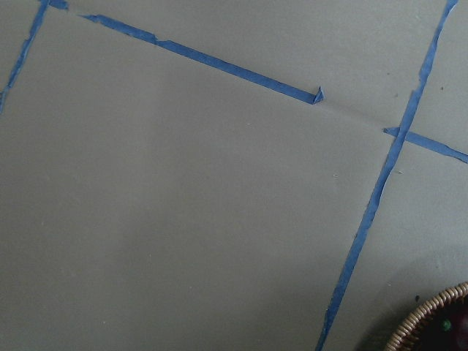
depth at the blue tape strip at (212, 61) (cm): 34.9
